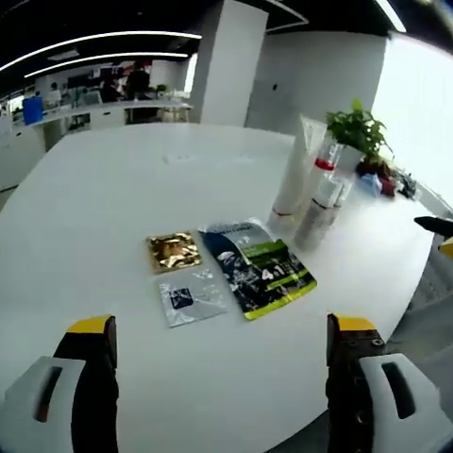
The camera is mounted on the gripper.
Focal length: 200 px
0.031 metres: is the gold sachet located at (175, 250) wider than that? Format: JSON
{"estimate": true}
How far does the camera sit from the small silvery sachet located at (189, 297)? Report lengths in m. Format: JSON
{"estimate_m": 0.205}
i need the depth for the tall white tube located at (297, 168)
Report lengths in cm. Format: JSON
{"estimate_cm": 25.2}
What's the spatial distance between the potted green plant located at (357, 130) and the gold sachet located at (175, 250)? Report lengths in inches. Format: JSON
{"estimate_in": 37.4}
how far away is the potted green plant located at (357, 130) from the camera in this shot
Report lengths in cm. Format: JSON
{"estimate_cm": 66.1}
